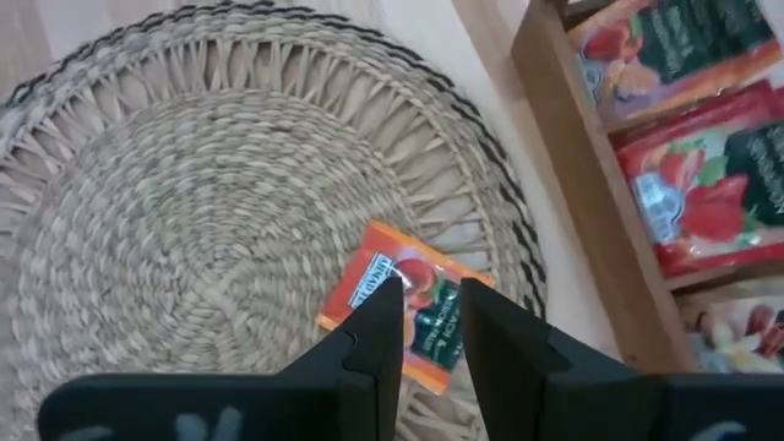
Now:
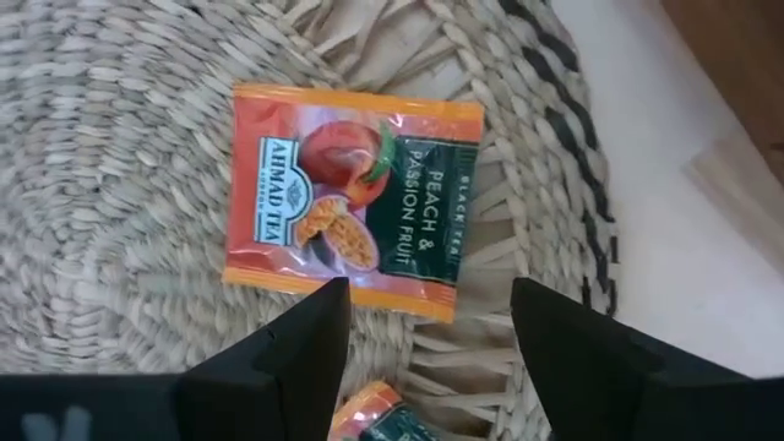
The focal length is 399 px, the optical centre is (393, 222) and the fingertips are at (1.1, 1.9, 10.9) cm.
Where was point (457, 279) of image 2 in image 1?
[452, 370]
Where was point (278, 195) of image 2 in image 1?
[372, 284]
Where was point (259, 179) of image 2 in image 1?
[365, 272]
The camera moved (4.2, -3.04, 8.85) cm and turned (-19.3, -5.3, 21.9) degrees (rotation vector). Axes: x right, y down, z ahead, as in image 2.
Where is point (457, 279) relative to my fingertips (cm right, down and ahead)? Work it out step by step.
In image 1: (452, 370)
Lens distortion: small
With the camera's turn undone = (452, 370) rotated by (19.3, 5.3, -21.9) degrees = (510, 196)
Disparity in y = 196 - 279 = -83 px
Pixels from centre = 196 - 222 = -26 px
Depth = (focal length * move down - pixels from centre * move ahead) / disparity = (399 * (-3.04) - (-26) * 8.85) / (-83) = (-1212.96 - (-230.1)) / (-83) = -982.86 / (-83) = 11.8 cm
Right of the camera = (x - centre x) * depth / focal length = (457 - 393) * 11.8 / 399 = 1.9 cm
Down from the camera = (y - centre y) * depth / focal length = (279 - 222) * 11.8 / 399 = 1.7 cm
From the fingertips = (right, down, depth) - fingertips = (1.9, 1.7, 11.8) - (1.1, 1.9, 10.9) = (0.8, -0.2, 0.9) cm
Between the fingers? maybe
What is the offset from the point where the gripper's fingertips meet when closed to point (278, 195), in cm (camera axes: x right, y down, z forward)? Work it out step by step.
In image 1: (372, 284)
Lens distortion: small
With the camera's turn undone = (372, 284) rotated by (19.3, 5.3, -21.9) degrees = (407, 148)
Disparity in x = 407 - 278 = 129 px
Pixels from centre = 407 - 393 = 14 px
Depth = (focal length * move right - pixels from centre * move ahead) / disparity = (399 * 4.2 - 14 * 8.85) / 129 = (1675.8 - 123.9) / 129 = 1551.9 / 129 = 12.0 cm
Right of the camera = (x - centre x) * depth / focal length = (278 - 393) * 12.0 / 399 = -3.5 cm
Down from the camera = (y - centre y) * depth / focal length = (195 - 222) * 12.0 / 399 = -0.8 cm
From the fingertips = (right, down, depth) - fingertips = (-3.5, -0.8, 12.0) - (1.1, 1.9, 10.9) = (-4.6, -2.7, 1.1) cm
Between the fingers? no
